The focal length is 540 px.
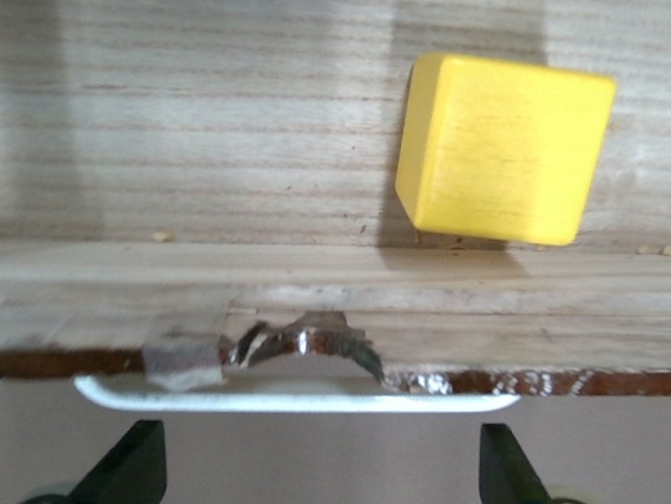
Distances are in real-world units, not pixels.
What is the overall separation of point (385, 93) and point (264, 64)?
0.151 feet

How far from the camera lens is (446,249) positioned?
21.7 cm

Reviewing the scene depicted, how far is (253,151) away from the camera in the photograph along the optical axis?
207 millimetres

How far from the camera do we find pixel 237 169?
0.21 metres

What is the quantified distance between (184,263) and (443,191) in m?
0.10

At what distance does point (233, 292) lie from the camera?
174mm

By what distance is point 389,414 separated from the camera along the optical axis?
35.5cm

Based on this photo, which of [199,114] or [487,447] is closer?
[487,447]

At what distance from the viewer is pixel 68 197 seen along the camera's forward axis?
211 millimetres

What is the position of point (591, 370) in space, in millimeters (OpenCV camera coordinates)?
(69, 32, 142)

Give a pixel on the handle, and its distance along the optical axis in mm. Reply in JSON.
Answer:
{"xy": [295, 393], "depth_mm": 243}

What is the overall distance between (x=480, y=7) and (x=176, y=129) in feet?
0.40

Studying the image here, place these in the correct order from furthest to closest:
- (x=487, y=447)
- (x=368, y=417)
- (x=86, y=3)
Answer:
(x=368, y=417), (x=86, y=3), (x=487, y=447)

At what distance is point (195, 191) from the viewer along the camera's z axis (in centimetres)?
21.1

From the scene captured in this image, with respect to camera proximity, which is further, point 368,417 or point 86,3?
point 368,417

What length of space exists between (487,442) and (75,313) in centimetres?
12.2

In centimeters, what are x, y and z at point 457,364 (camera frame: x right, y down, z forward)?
(3.2, 3.0, 14.1)

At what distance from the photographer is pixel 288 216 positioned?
21.4cm
